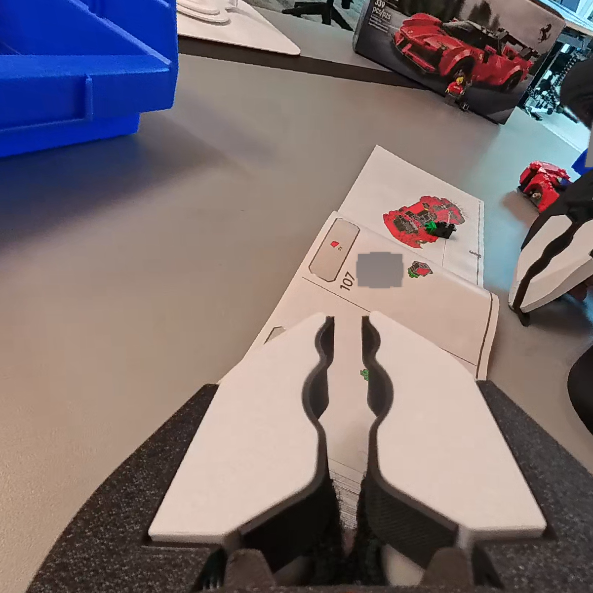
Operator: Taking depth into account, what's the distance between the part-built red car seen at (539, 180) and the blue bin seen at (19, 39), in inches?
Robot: Best guess: 18.7in.
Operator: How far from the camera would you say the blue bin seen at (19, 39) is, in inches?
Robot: Its depth is about 12.4in.
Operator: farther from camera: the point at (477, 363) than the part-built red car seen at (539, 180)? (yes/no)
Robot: No
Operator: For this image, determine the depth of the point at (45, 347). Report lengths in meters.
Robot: Depth: 0.173m.
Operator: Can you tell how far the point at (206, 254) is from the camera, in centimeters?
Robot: It's 23.7cm away.
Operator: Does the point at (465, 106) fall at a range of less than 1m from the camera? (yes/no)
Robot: Yes
